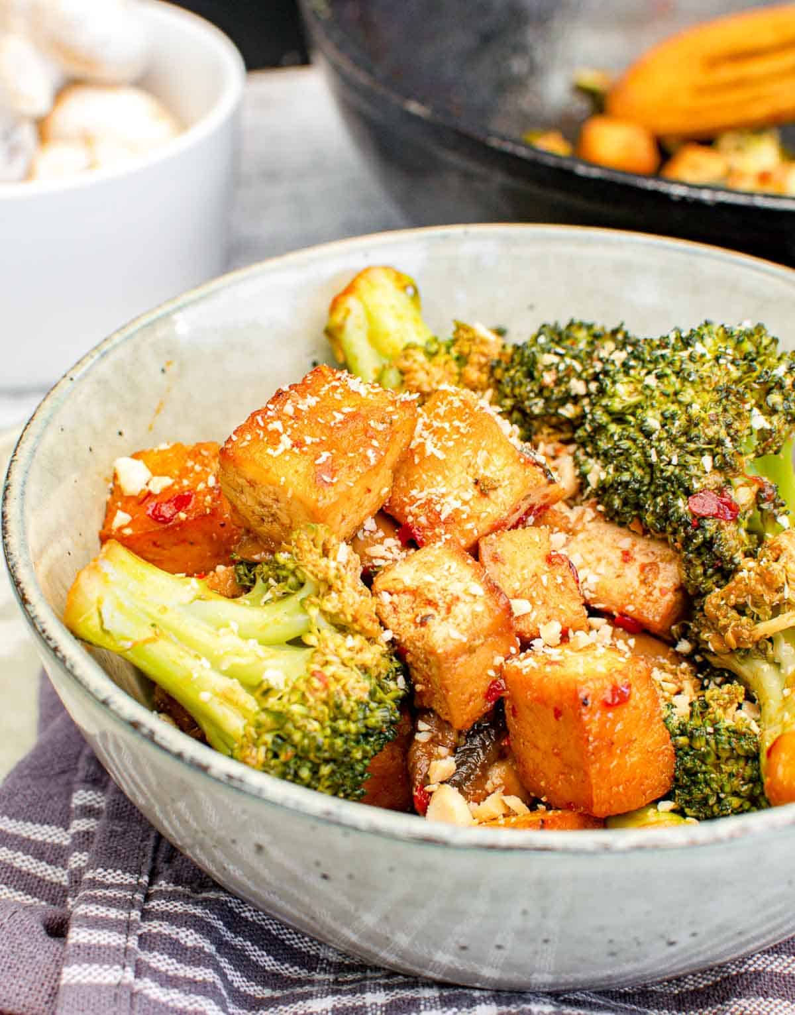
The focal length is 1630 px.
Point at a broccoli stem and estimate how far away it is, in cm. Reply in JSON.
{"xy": [186, 619], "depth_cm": 26.6}
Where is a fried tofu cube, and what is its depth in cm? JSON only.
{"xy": [316, 455], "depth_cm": 27.0}
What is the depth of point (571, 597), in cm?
27.9
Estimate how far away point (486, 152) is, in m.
0.39
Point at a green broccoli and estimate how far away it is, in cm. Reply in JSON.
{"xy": [259, 656], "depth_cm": 26.4}
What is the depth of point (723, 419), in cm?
29.1
